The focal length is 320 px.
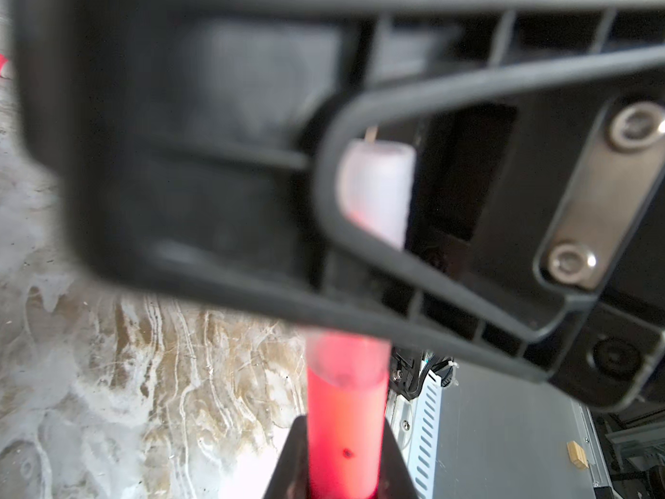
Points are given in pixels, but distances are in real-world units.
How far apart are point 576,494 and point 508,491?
0.690 ft

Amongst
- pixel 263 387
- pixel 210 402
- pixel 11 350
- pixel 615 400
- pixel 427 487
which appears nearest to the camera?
pixel 615 400

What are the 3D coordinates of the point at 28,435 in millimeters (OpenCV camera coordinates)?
(-178, 102, 198)

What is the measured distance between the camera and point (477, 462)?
408mm

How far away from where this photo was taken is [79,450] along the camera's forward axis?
0.678 ft

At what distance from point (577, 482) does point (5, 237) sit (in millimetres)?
809

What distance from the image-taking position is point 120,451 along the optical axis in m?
0.218

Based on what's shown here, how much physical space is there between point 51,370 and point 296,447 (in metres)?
0.232

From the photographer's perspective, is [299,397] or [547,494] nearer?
[299,397]

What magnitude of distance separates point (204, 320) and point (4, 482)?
0.469 feet

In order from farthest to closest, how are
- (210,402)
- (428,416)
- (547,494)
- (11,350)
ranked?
(547,494) → (428,416) → (210,402) → (11,350)

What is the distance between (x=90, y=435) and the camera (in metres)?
0.213

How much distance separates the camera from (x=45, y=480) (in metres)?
0.192

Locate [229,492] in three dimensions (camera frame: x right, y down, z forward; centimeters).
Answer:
(-7.5, 16.6, 24.1)

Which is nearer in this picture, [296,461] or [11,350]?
[296,461]

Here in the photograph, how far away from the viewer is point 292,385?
1.035 feet

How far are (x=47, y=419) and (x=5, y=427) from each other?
0.018 m

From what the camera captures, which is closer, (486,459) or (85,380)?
(85,380)

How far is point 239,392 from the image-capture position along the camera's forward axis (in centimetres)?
28.2

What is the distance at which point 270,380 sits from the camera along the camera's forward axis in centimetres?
30.4

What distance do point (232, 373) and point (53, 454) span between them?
11.9 cm

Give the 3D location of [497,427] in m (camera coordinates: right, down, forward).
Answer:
(0.245, 0.247, 0.472)

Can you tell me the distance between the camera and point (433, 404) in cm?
41.5
